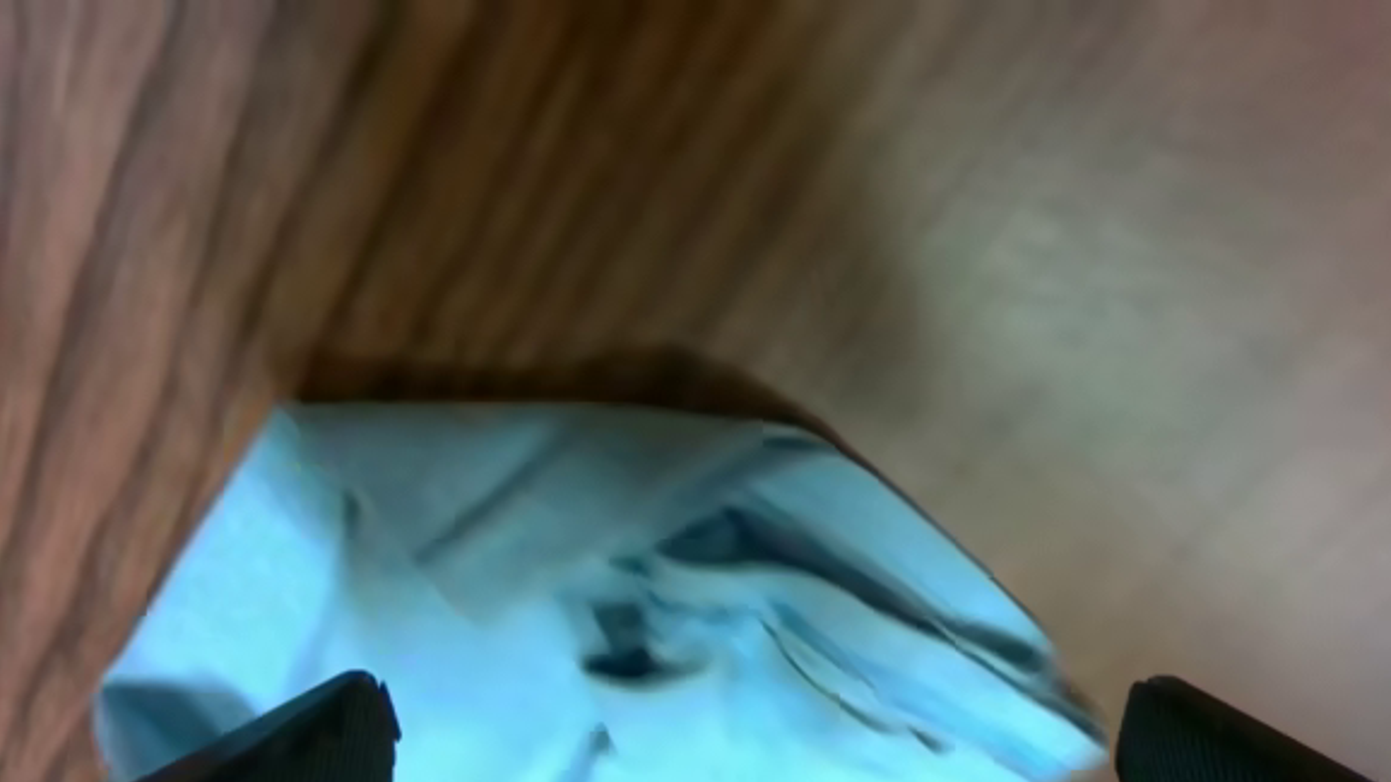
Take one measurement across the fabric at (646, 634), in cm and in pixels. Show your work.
Physical size ≈ 15.8 cm
Edges: (135, 634), (1040, 634)
Apparent size = 1040 − 135 = 905 px
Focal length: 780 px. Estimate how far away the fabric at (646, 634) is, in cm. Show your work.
Depth = focal length × physical size ÷ apparent size = 780 × 15.8 ÷ 905 = 13.6 cm
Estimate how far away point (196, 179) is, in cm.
9.2
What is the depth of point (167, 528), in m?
0.12
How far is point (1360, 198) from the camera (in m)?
0.11
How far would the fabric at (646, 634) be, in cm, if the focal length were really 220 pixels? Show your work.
Depth = focal length × physical size ÷ apparent size = 220 × 15.8 ÷ 905 = 3.8 cm
